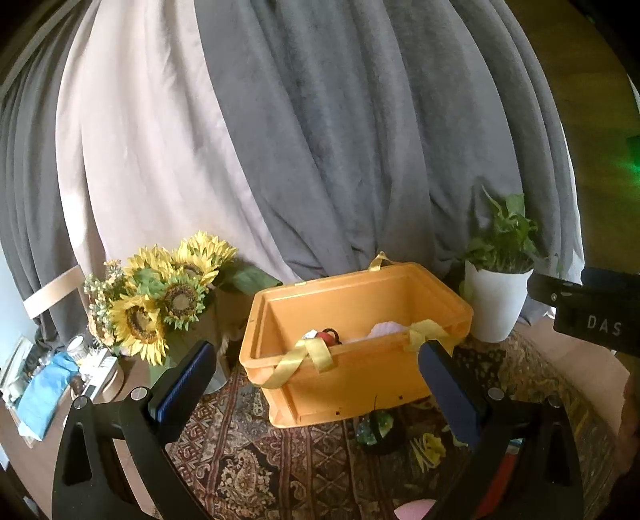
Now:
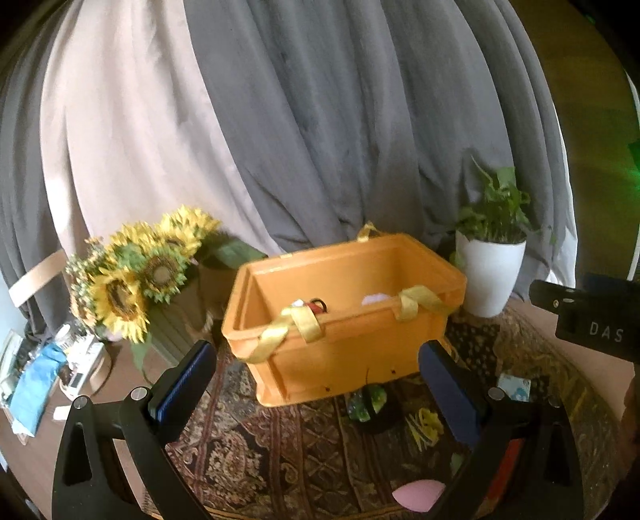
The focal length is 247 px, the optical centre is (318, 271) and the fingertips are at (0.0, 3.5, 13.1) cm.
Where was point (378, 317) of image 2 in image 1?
[387, 349]
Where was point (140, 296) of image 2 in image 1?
[160, 322]
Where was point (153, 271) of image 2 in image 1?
[172, 298]
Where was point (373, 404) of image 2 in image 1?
[379, 429]
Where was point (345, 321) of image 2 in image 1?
[356, 352]
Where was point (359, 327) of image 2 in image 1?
[369, 358]
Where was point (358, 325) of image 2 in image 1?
[368, 356]
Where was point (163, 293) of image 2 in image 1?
[182, 321]
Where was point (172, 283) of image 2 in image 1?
[191, 311]
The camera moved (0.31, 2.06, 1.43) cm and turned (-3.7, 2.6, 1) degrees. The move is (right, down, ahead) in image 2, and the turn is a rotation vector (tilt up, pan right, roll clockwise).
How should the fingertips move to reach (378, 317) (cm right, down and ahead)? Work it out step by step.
Same point in image 1: (387, 349)
Lens distortion: too large to triangulate
Depth by eye: about 25.7 cm
Right of the camera: about 6.5 cm
Down from the camera: about 5.0 cm
From the fingertips = (right, down, depth) - fingertips = (6.5, 5.0, 25.7) - (0.0, 3.5, 13.1) = (6.5, 1.5, 12.6) cm
Between the fingers? no
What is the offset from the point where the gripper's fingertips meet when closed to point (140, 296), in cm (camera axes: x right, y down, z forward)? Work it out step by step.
Same point in image 1: (160, 322)
Lens distortion: too large to triangulate
Depth by eye: about 22.2 cm
Right of the camera: about -19.8 cm
Down from the camera: about 2.7 cm
From the fingertips = (right, down, depth) - fingertips = (-19.8, 2.7, 22.2) - (0.0, 3.5, 13.1) = (-19.8, -0.8, 9.1) cm
Between the fingers? no
